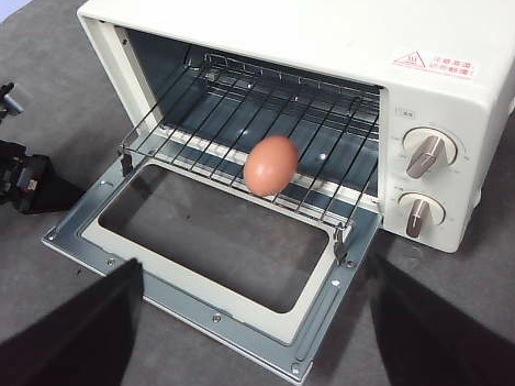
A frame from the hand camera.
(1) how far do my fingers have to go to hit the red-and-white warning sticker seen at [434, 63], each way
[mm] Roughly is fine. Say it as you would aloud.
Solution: Right by one hundred eighteen millimetres, then up by nine millimetres, then forward by two hundred twenty-one millimetres
